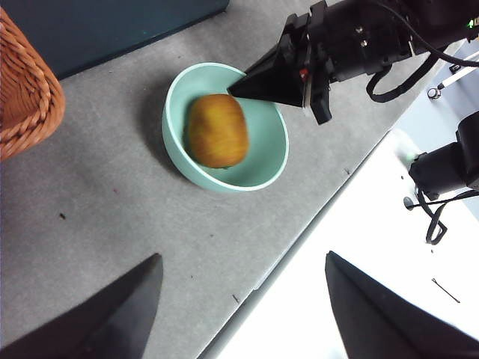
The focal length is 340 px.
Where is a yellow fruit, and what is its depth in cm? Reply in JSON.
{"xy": [217, 125], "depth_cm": 29.7}
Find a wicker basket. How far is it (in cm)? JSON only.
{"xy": [32, 99], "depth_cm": 22.2}
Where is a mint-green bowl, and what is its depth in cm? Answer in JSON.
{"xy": [263, 164], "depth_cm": 31.8}
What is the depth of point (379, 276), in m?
0.400
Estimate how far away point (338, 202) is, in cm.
40.6
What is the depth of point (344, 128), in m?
0.455
